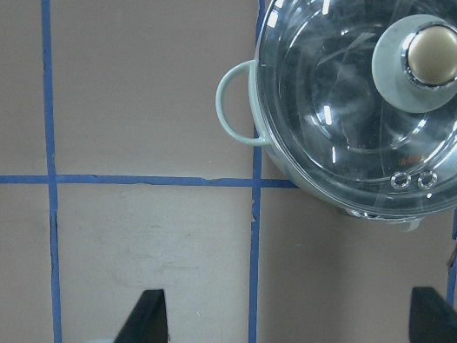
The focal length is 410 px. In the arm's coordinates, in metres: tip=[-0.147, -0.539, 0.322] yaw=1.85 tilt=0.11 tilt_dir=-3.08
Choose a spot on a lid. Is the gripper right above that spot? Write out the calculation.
Lid: pixel (394, 97)
Spot straight below the gripper: (268, 206)
Offset right in the picture ≈ 0.089 m
Offset up in the picture ≈ 0.099 m
Picture right, in the arm's axes = (cos(yaw), sin(yaw)) = (cos(1.85), sin(1.85)) = (-0.276, 0.961)
Picture up, in the arm's axes = (-sin(yaw), cos(yaw)) = (-0.961, -0.276)
Move = offset right × picture right + offset up × picture up = 0.089 × (-0.276, 0.961) + 0.099 × (-0.961, -0.276) = (-0.120, 0.058) m
New position = tip + move = (-0.147, -0.539) + (-0.120, 0.058) = (-0.267, -0.481) m
Length of the move = √((-0.120)² + 0.058²) = 0.133 m
Lined up (within 0.02 m)? 0.133 ≥ 0.02, so no
